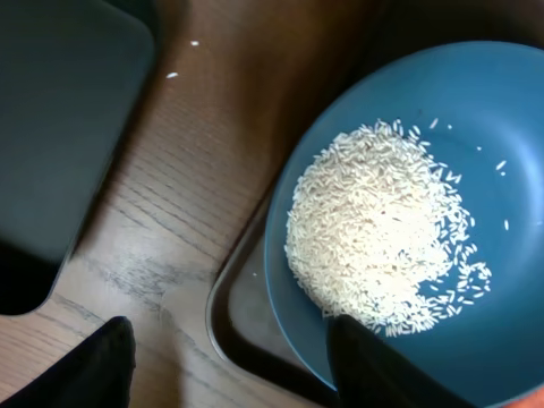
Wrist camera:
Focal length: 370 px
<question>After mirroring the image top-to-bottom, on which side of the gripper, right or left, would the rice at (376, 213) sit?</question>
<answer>right</answer>
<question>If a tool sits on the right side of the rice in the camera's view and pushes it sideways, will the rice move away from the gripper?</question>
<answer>no</answer>
